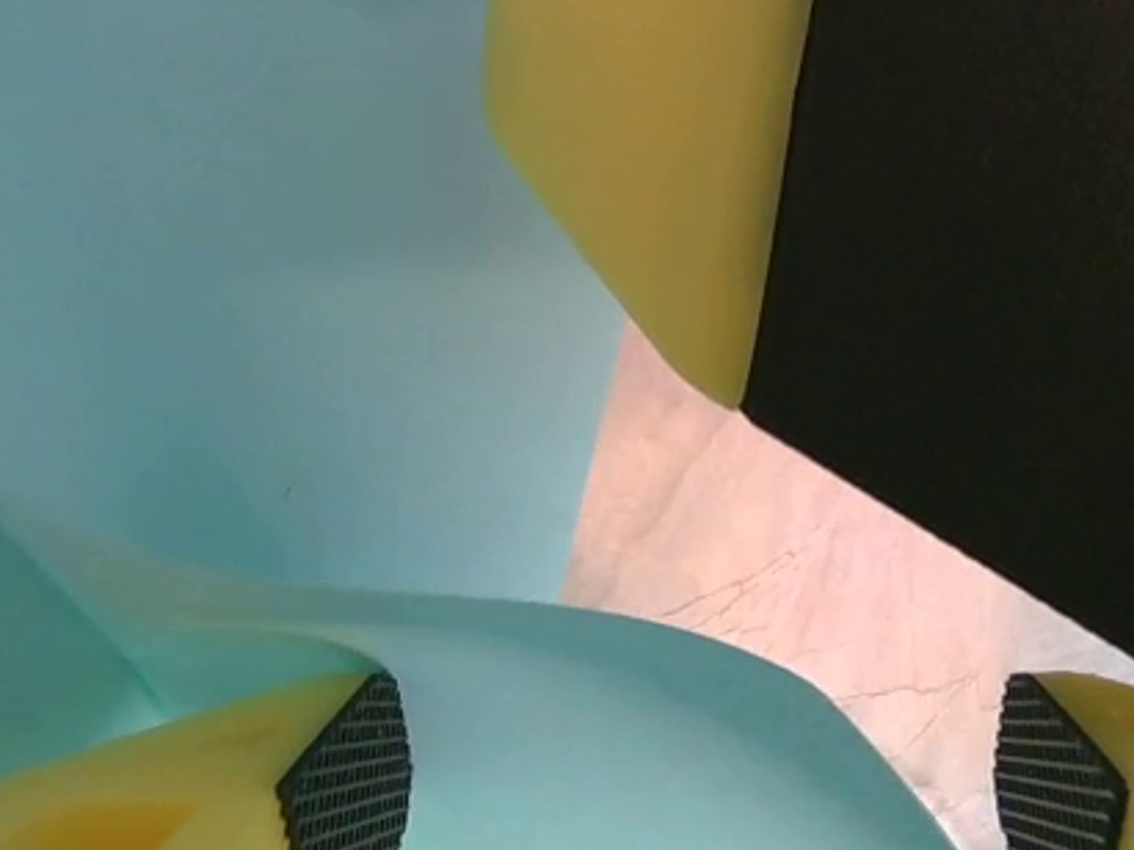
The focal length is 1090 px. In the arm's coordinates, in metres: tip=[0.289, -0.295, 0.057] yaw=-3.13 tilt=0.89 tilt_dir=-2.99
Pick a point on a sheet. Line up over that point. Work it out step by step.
Sheet: pixel (183, 67)
Where the gripper would land: (515, 626)
Error right in the image ~ -0.016 m
Error up in the image ~ 0.055 m
Image right, in the arm's axes = (cos(yaw), sin(yaw)) = (cos(-3.13), sin(-3.13)) = (-1.000, -0.012)
Image up, in the arm's axes = (-sin(yaw), cos(yaw)) = (0.012, -1.000)
Move = error right * image right + error up * image up = -0.016 * (-1.000, -0.012) + 0.055 * (0.012, -1.000) = (0.017, -0.055) m
Target = tip + move = (0.289, -0.295) + (0.017, -0.055) = (0.306, -0.350) m
Length of the move = sqrt(0.017**2 + (-0.055)**2) = 0.058 m
Lined up before moving (within 0.02 m)? 0.058 >= 0.02, so no
